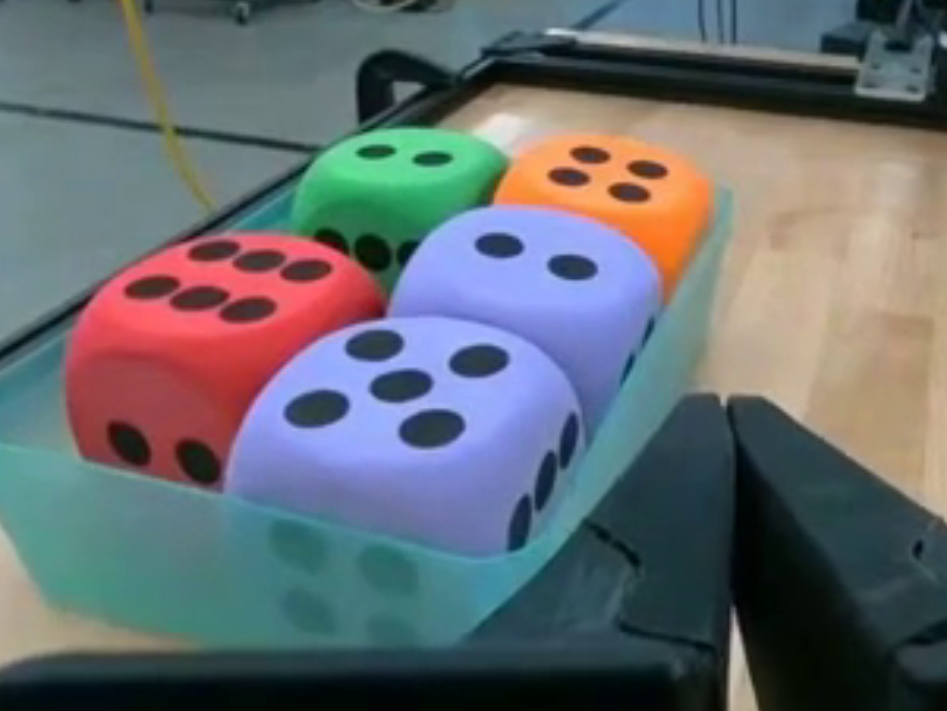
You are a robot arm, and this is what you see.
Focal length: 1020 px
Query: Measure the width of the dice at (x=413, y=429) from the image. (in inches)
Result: Something like 3.4 in.
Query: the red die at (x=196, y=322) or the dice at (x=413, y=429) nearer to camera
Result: the dice
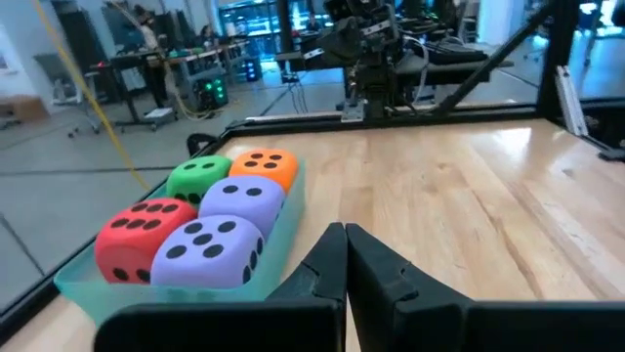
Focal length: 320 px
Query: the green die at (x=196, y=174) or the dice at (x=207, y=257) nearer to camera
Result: the dice
